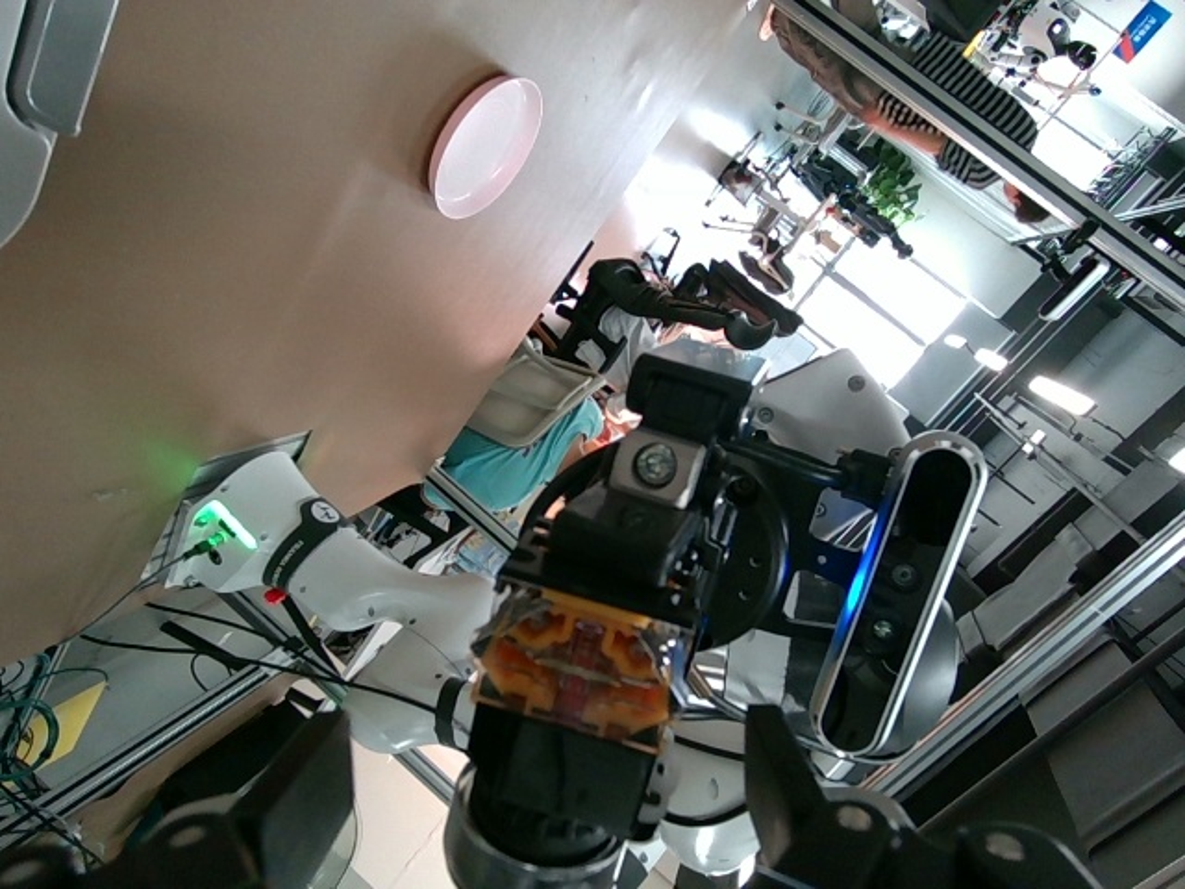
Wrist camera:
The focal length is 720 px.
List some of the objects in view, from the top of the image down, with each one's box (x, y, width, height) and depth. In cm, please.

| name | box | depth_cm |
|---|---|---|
| pink plate | [430, 76, 113, 143] | 85.6 |
| beige chair | [467, 341, 137, 107] | 204.7 |
| teal cloth | [426, 398, 178, 113] | 190.5 |

